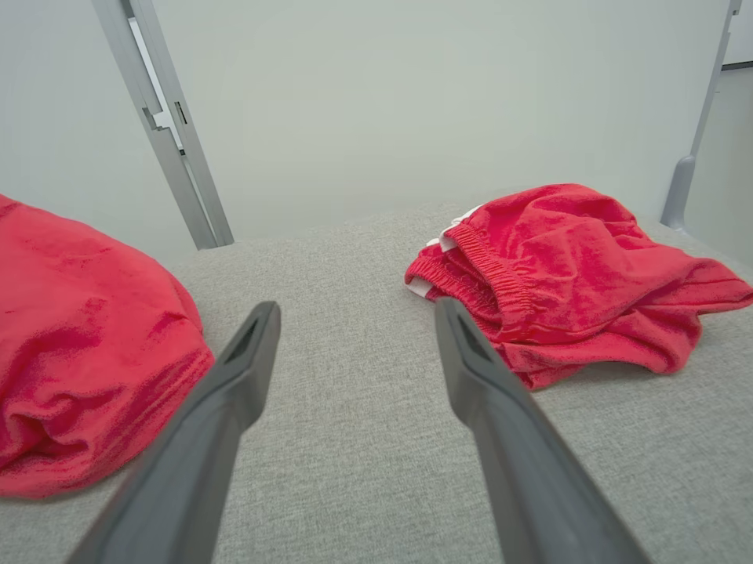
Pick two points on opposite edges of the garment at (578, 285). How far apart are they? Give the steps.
True size ~ 15.0 cm
Opposite edges: (482, 205), (678, 369)
Apparent size = sqrt((678 - 482)**2 + (369 - 205)**2) = 256 px
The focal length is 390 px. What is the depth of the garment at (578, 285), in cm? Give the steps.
Distance from the camera = focal length * true size / apparent size = 390 * 15.0 / 256 = 22.9 cm
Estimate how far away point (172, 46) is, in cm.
58.1
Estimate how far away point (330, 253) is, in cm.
38.1
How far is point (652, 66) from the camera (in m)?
0.675
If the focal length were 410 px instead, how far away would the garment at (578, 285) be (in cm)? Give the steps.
Distance from the camera = focal length * true size / apparent size = 410 * 15.0 / 256 = 24.0 cm
